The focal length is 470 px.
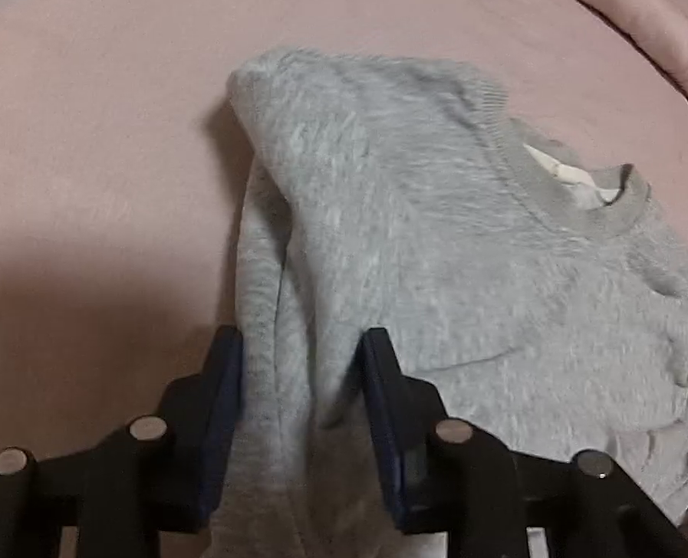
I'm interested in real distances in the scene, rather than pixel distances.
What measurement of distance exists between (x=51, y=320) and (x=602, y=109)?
0.380 metres

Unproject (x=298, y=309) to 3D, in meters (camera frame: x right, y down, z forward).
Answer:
(-0.013, 0.009, 0.138)

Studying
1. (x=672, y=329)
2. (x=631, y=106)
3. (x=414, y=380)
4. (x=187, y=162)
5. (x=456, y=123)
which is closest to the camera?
(x=414, y=380)

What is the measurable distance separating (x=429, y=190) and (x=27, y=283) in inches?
6.17

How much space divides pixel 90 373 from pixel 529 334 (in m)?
0.166

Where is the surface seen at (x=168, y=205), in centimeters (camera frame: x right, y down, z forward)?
(-5.8, -2.4, 14.7)

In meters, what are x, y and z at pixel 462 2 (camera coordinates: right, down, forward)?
(0.086, -0.188, 0.280)

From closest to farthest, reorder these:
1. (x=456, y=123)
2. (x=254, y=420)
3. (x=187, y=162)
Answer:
(x=254, y=420)
(x=187, y=162)
(x=456, y=123)

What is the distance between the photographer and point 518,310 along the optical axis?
0.192 m

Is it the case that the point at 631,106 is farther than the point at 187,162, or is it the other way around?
the point at 631,106

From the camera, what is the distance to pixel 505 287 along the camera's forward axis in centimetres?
19.3

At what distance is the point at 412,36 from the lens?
0.779ft

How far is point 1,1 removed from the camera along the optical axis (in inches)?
5.43

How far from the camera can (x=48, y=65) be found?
0.463 feet

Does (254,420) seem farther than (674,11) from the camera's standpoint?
No

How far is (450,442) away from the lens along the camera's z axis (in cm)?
7.9

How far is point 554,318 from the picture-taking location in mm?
199

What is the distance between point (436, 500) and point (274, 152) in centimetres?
11.4

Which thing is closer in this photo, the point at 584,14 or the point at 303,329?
the point at 303,329

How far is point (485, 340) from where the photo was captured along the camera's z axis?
7.05 inches

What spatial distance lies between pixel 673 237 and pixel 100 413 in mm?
353

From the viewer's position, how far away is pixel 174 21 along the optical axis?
0.173 meters

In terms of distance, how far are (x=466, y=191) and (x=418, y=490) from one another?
15.4 centimetres
